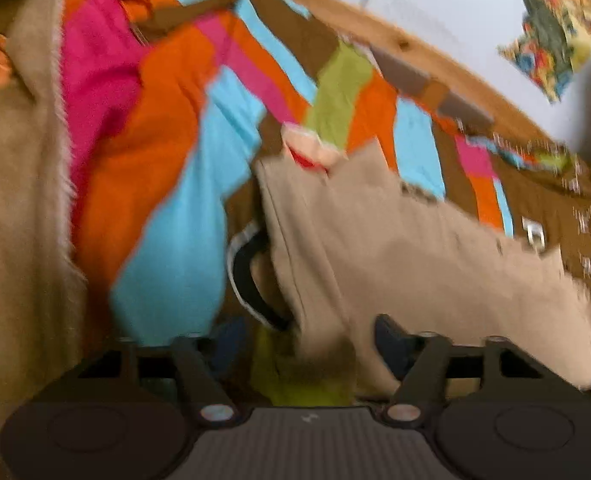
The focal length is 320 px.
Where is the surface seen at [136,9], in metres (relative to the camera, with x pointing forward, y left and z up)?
(0.210, 0.152, 0.216)

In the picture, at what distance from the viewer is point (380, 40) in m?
0.499

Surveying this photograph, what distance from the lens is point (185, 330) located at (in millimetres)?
148

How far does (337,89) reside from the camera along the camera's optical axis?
413mm

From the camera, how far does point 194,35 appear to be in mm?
237

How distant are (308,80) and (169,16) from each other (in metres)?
0.197

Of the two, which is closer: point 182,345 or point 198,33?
point 182,345

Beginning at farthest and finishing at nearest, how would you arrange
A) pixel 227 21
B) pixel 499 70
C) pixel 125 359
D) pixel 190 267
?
pixel 499 70 > pixel 227 21 > pixel 190 267 > pixel 125 359

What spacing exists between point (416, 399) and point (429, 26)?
28.22 inches

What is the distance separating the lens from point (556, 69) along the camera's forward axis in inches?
19.68

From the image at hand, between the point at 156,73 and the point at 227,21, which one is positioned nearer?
the point at 156,73

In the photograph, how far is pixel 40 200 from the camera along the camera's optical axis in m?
0.084

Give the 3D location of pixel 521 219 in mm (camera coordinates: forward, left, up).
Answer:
(481, -420, 40)

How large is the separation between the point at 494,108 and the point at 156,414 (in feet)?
2.487

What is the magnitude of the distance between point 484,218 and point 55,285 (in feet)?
1.731

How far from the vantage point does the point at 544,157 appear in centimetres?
54.5

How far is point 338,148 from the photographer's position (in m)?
0.398

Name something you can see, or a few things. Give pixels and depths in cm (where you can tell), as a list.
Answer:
- striped cover (171, 161): 16.5 cm
- large tan garment (394, 246)
